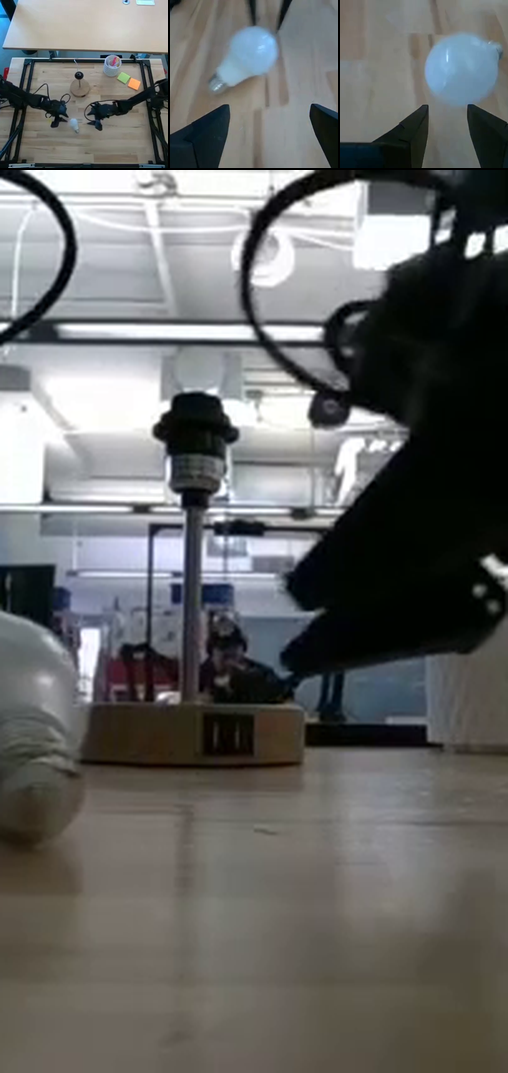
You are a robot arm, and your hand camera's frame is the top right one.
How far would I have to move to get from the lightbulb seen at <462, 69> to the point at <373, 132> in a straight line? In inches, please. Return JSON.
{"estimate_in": 4.4}
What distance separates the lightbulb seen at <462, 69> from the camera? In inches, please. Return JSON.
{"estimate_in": 6.7}
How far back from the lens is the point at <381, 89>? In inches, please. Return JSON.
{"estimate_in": 5.5}
